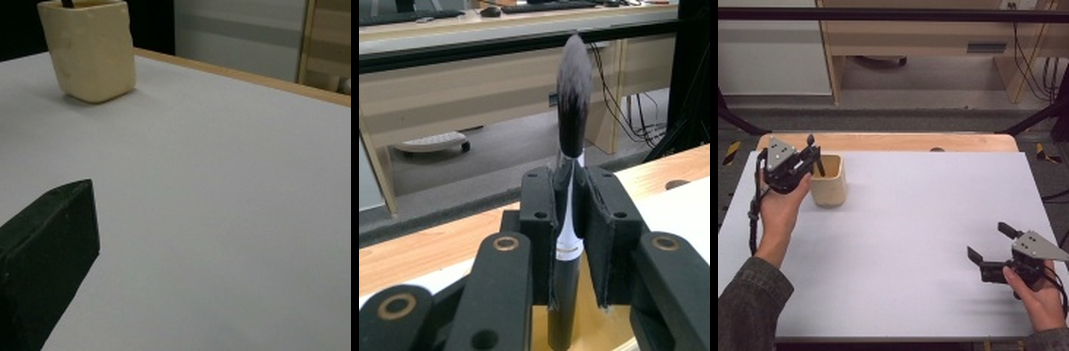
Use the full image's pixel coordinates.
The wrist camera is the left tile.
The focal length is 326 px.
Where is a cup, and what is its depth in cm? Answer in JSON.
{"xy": [93, 48], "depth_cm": 36.6}
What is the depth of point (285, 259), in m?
0.20
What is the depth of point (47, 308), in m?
0.07
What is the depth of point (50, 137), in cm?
33.4
